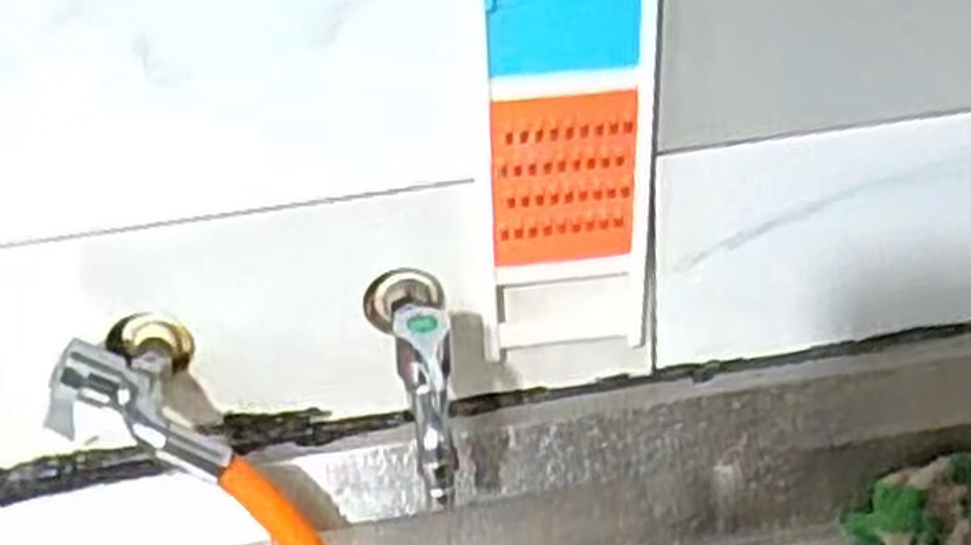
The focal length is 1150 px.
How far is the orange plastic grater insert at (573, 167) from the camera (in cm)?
62.0
